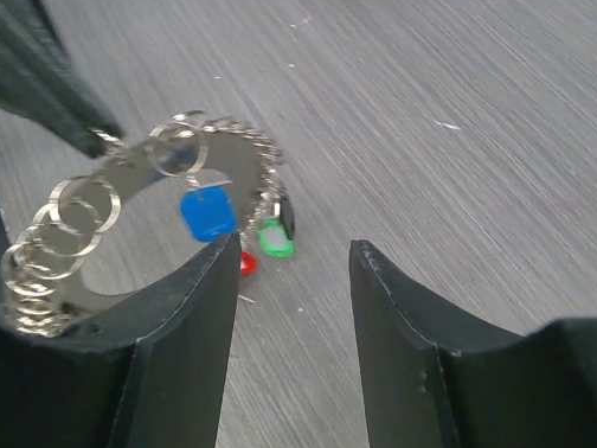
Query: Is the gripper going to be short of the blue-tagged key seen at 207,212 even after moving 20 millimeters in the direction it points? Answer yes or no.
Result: yes
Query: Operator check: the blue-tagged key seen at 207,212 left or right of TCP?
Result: left
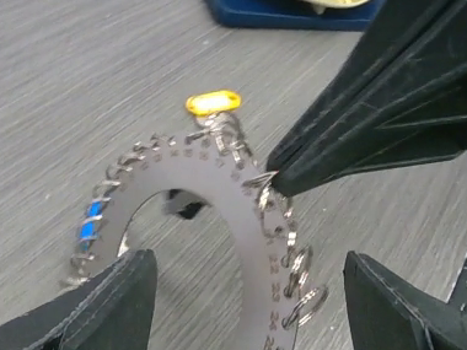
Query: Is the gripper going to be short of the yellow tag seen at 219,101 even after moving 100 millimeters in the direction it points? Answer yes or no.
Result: yes
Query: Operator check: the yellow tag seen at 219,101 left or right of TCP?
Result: left
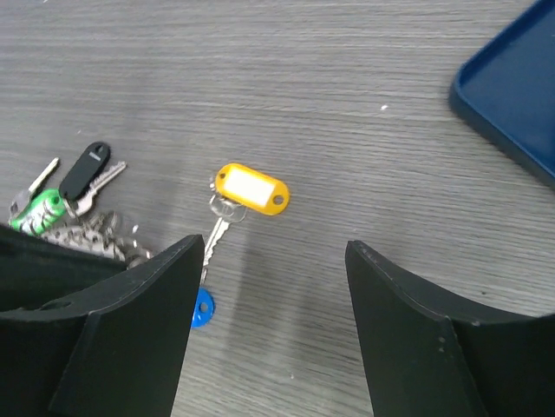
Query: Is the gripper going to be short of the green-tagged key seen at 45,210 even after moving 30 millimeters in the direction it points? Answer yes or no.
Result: yes
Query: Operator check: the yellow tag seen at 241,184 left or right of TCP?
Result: left
